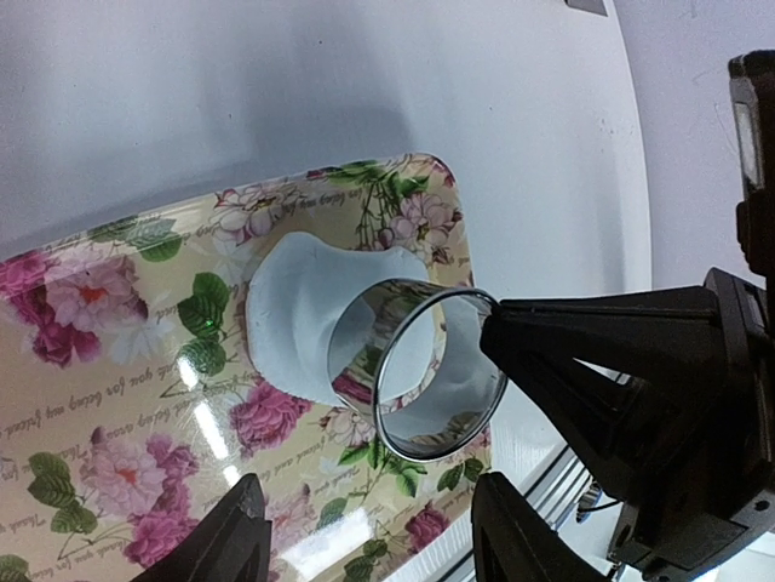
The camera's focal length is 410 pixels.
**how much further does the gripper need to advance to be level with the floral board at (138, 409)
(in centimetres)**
3.0 cm

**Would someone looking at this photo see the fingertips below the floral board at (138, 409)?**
Yes

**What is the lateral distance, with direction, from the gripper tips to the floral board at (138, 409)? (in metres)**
Left by 0.084 m

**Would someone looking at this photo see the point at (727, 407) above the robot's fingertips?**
Yes

